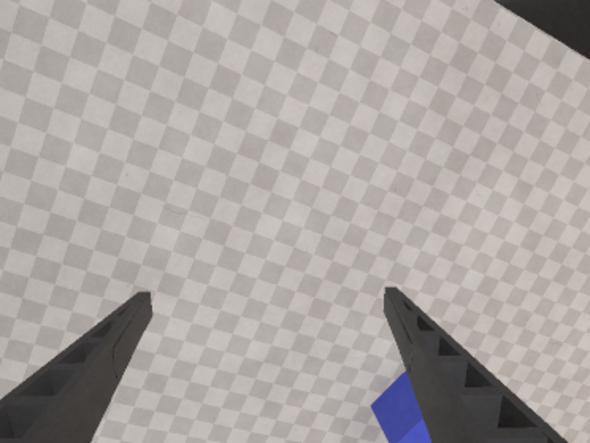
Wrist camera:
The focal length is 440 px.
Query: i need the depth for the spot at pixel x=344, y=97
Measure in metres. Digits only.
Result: 0.239
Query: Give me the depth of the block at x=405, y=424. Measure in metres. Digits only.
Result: 0.276
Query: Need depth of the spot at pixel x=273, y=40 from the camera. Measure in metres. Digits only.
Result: 0.223
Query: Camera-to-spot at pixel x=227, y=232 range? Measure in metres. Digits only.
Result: 0.249
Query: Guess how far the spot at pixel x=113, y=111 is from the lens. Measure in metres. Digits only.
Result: 0.218
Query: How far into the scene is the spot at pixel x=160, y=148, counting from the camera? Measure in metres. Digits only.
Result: 0.228
